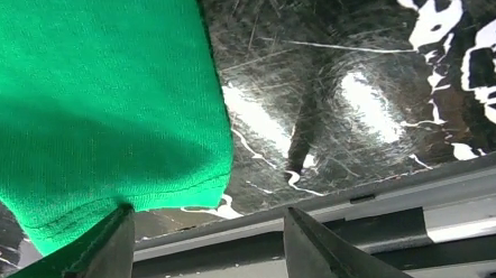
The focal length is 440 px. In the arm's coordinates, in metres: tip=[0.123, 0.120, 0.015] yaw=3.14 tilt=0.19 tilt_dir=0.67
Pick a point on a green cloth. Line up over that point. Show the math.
Green cloth: at (33, 73)
Going straight down, the gripper lands at: (211, 198)
Gap right in the picture: about -0.043 m
Gap up in the picture: about 0.057 m
Picture right, in the arm's axes = (cos(yaw), sin(yaw)) = (cos(3.14), sin(3.14)) = (-1.000, 0.002)
Picture up, in the arm's axes = (-sin(yaw), cos(yaw)) = (-0.002, -1.000)
Move = gap right * picture right + gap up * picture up = -0.043 * (-1.000, 0.002) + 0.057 * (-0.002, -1.000) = (0.043, -0.057) m
New position = tip + move = (0.123, 0.120) + (0.043, -0.057) = (0.166, 0.063) m
Length of the move = sqrt(0.043^2 + (-0.057)^2) = 0.071 m
Lined up to begin with (within 0.02 m)? 0.071 >= 0.02, so no
